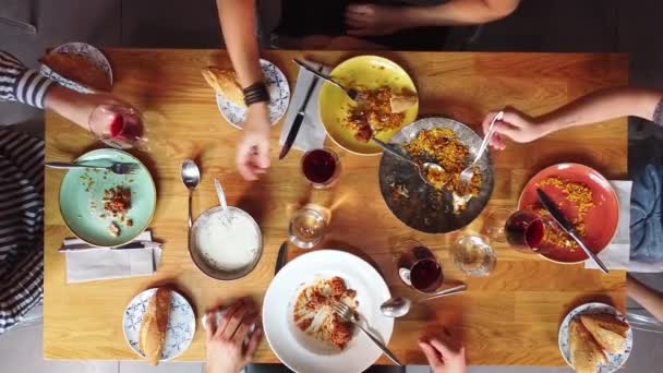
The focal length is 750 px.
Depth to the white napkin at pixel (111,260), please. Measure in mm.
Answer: 1619 millimetres
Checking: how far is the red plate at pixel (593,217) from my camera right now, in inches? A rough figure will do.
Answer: 64 inches
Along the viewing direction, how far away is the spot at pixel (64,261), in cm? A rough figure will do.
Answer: 163 centimetres
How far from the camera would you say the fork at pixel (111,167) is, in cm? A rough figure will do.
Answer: 161 centimetres
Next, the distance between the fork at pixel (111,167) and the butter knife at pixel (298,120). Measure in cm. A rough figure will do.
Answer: 41 centimetres
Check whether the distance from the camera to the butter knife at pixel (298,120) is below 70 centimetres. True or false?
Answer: false
